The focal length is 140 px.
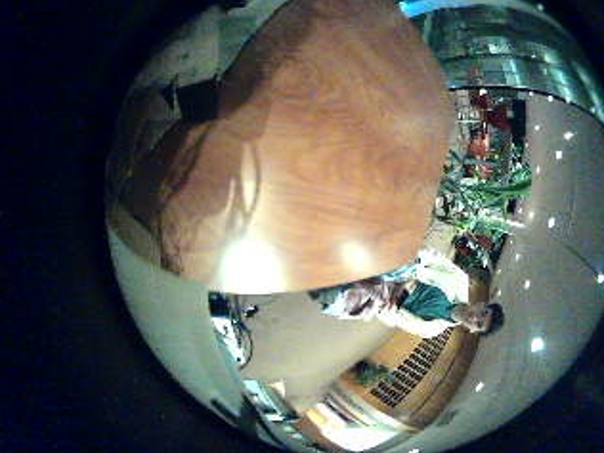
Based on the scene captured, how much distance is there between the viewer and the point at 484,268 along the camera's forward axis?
259.9 cm

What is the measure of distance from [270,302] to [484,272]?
7562 millimetres

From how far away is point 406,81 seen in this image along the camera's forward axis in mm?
122

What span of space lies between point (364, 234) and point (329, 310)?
43.1 centimetres

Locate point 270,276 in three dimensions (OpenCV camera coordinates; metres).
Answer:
(-0.040, 0.059, 0.180)

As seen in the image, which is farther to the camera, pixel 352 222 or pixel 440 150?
pixel 440 150

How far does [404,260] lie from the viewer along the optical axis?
1.013 feet

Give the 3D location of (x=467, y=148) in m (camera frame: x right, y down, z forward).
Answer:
(4.109, -1.954, 1.606)

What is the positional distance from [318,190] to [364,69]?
0.178 metres

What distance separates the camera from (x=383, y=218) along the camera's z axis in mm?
219

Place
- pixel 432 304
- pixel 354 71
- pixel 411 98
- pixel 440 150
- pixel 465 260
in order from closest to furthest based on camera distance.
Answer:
pixel 354 71 < pixel 411 98 < pixel 440 150 < pixel 432 304 < pixel 465 260

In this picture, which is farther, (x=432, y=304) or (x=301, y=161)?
(x=432, y=304)

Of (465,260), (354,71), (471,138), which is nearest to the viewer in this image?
(354,71)

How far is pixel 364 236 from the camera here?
21.4cm

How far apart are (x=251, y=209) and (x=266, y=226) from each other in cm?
2.3

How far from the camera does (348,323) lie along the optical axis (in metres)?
1.826

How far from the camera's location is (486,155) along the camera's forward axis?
119.5 centimetres

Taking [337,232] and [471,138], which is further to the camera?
[471,138]

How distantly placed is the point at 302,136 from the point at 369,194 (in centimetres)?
12.4

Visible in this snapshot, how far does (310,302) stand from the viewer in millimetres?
1361

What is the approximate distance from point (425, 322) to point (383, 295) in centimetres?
43.5

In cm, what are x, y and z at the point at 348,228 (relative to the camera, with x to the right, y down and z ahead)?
(6.4, 0.4, 19.7)

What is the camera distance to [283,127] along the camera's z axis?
0.123m
